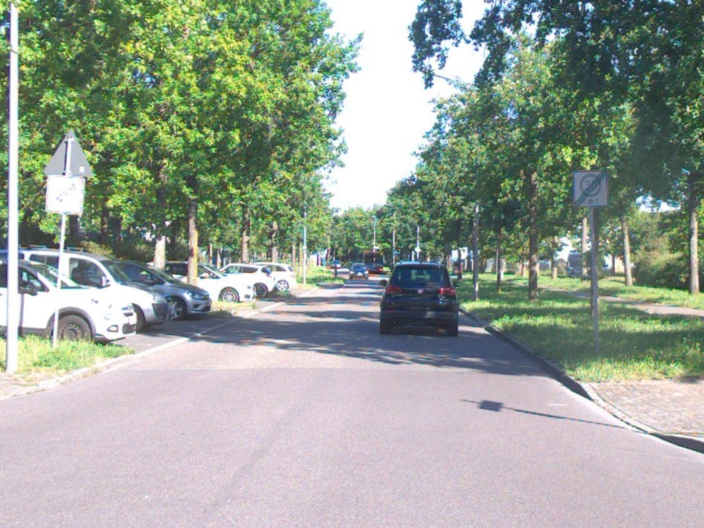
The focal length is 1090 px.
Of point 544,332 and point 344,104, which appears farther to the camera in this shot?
point 344,104

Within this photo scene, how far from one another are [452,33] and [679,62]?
14.3ft

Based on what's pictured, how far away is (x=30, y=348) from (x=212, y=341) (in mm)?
6253

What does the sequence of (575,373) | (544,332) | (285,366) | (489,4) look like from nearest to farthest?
(575,373)
(285,366)
(489,4)
(544,332)

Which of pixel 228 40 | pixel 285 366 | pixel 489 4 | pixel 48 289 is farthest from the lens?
pixel 228 40

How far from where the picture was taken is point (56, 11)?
67.3 feet

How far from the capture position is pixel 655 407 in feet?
41.0

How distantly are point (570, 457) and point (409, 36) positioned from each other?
10842 millimetres

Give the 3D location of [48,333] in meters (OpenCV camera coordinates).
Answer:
(-5.46, 1.20, 20.44)

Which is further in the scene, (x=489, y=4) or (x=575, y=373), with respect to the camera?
(x=489, y=4)

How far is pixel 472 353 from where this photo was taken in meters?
20.6

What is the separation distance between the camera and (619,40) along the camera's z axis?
16.1 metres

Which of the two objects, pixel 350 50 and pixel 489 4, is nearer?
pixel 489 4

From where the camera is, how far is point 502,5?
19.2 meters

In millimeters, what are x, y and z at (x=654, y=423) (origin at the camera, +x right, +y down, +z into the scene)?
(3229, 1624, 11434)

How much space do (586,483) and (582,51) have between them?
35.4ft

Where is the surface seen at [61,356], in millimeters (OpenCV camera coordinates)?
(-4425, 1339, 17264)

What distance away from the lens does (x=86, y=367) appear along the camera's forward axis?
17125 millimetres

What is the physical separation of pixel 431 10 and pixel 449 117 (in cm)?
1939

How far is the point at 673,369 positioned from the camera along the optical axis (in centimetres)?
1481

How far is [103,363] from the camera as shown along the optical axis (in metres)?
18.0

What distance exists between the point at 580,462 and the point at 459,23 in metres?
11.5

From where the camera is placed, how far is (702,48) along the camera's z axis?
13.5 m
